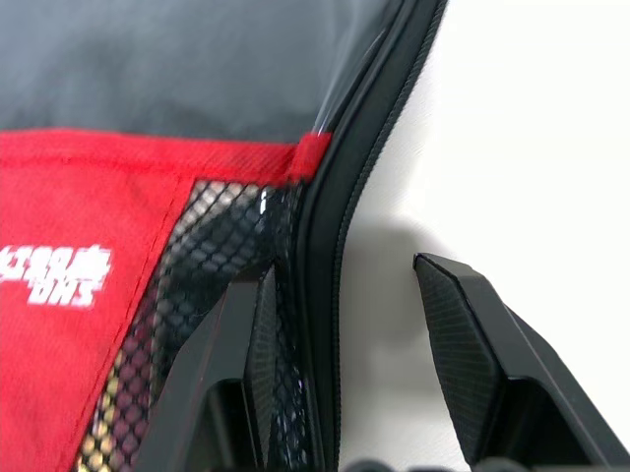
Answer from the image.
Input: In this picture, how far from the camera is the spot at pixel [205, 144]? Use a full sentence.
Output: In camera coordinates, the spot at pixel [205, 144] has a depth of 4.2 inches.
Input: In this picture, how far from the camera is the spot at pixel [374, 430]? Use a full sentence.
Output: In camera coordinates, the spot at pixel [374, 430] has a depth of 4.4 inches.
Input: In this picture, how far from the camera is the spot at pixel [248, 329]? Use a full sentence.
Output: In camera coordinates, the spot at pixel [248, 329] has a depth of 2.7 inches.
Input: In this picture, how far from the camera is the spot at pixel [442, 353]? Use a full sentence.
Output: In camera coordinates, the spot at pixel [442, 353] has a depth of 3.3 inches.
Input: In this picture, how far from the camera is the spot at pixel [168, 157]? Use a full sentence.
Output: In camera coordinates, the spot at pixel [168, 157] has a depth of 4.3 inches.
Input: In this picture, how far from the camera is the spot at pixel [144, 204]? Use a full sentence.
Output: In camera coordinates, the spot at pixel [144, 204] has a depth of 4.2 inches.
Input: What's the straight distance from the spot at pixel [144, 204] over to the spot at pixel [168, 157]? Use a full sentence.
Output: A string stretched from the spot at pixel [144, 204] to the spot at pixel [168, 157] would measure 0.6 inches.
